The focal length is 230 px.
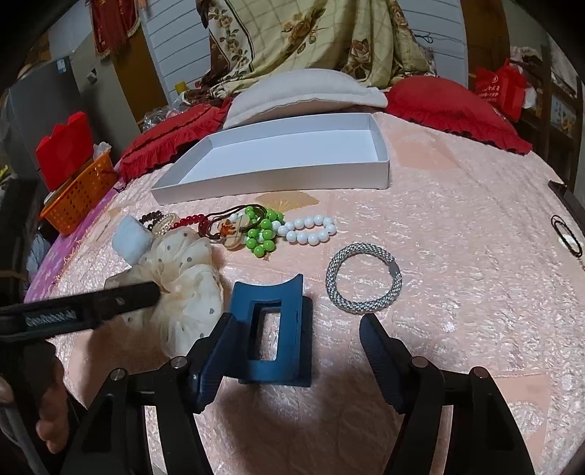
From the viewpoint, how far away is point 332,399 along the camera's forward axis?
111mm

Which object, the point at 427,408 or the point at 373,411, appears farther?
the point at 373,411

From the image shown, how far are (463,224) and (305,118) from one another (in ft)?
1.06

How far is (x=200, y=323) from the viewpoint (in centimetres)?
13.6

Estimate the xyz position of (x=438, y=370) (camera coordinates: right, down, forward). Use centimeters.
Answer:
(5.3, 4.1, 6.3)

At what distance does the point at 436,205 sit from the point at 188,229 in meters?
0.25

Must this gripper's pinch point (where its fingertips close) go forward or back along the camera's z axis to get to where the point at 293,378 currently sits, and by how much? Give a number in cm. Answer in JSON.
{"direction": "back", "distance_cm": 2.9}

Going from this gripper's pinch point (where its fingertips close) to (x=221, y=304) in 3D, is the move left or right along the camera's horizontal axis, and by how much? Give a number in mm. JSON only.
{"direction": "left", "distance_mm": 49}

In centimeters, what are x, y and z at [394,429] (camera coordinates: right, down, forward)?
(5.6, 9.6, 9.1)

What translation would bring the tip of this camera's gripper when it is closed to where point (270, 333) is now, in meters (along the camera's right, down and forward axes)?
(-0.018, 0.013, 0.017)

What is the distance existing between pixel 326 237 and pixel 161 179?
296 millimetres

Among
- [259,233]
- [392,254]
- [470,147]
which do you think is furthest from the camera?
[470,147]

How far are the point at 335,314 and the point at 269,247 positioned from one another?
0.08 m

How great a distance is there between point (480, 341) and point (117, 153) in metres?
2.16

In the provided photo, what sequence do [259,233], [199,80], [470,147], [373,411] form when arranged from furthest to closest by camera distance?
[199,80]
[470,147]
[259,233]
[373,411]

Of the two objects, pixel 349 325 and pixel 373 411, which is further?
pixel 349 325

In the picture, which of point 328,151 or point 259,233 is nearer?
point 259,233

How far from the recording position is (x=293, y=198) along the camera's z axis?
24.1 cm

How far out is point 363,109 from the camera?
16.44 inches

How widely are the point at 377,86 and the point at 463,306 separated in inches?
41.37

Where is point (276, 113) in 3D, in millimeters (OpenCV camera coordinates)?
(-40, -335, 436)

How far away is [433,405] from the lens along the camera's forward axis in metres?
0.05

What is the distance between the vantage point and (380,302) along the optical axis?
141 millimetres

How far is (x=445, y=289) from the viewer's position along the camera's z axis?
0.14 meters

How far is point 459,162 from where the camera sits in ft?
0.78

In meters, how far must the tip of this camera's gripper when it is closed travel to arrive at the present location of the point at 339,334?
0.03

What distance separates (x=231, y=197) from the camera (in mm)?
270
